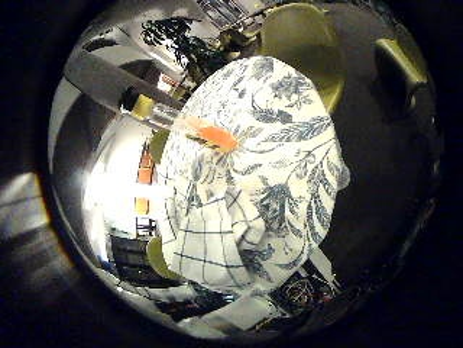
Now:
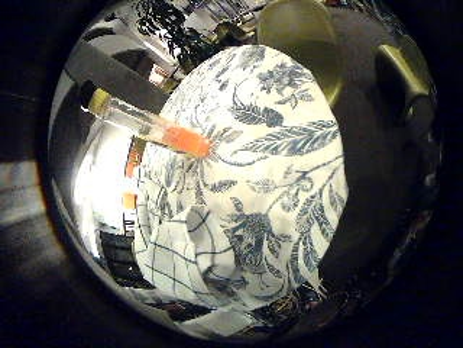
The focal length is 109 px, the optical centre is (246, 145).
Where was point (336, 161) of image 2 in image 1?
[330, 142]
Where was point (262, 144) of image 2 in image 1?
[279, 135]
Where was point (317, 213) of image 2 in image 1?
[321, 178]
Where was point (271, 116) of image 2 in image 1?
[283, 116]
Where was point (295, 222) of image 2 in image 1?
[307, 186]
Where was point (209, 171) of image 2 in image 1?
[238, 160]
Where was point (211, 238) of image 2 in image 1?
[242, 212]
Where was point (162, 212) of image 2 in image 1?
[190, 204]
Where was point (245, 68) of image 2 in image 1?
[259, 79]
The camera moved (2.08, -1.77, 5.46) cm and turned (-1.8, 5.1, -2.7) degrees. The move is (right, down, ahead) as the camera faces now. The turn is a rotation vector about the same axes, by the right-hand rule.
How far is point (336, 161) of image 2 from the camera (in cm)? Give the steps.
In image 1: (330, 142)
Lens distortion: too large to triangulate
Depth ≈ 8.1 cm
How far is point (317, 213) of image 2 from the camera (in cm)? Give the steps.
In image 1: (321, 178)
Lens distortion: too large to triangulate
Depth ≈ 7.5 cm
